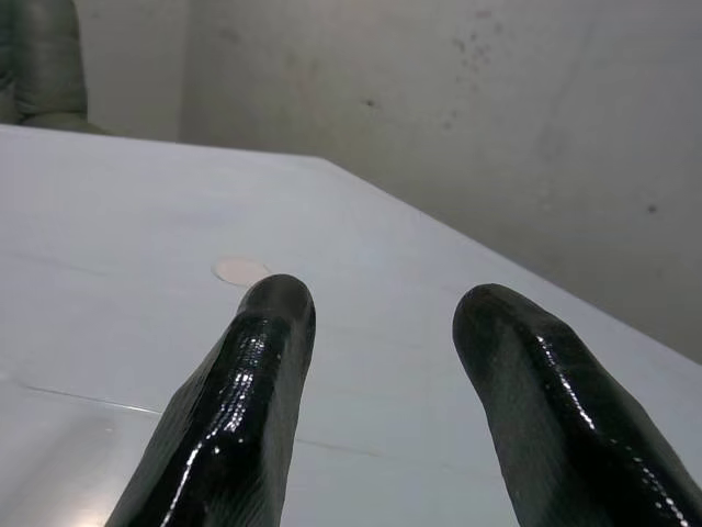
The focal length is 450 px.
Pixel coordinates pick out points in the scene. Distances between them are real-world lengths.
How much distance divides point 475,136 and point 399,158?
0.15 m

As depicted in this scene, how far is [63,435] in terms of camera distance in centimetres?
19.4

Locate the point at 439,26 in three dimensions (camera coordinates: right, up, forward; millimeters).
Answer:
(154, 447, 828)

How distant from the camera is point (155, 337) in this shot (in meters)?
0.27

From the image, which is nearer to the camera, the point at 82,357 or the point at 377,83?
the point at 82,357

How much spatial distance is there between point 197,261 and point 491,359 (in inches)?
12.57

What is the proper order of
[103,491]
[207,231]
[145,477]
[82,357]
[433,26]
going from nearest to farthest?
1. [145,477]
2. [103,491]
3. [82,357]
4. [207,231]
5. [433,26]

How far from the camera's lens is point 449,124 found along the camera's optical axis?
2.749ft

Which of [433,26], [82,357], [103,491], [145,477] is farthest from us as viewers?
[433,26]

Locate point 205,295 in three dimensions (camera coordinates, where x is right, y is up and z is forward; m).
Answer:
(-0.110, -0.023, 0.323)

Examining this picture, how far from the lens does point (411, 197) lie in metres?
0.89

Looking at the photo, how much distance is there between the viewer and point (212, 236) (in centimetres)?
41.2

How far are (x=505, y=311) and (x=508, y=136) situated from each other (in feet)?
2.65

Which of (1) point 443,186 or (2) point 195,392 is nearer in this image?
(2) point 195,392

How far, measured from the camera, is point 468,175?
836mm

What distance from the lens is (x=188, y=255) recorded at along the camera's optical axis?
0.37 metres

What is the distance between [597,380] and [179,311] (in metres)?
0.28

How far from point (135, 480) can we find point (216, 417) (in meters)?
0.01

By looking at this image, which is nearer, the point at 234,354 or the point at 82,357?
the point at 234,354

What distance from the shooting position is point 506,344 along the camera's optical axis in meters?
0.08

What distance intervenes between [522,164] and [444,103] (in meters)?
0.18

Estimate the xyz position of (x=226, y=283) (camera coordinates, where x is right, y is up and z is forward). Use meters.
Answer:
(-0.101, -0.015, 0.345)

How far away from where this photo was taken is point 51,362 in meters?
0.23
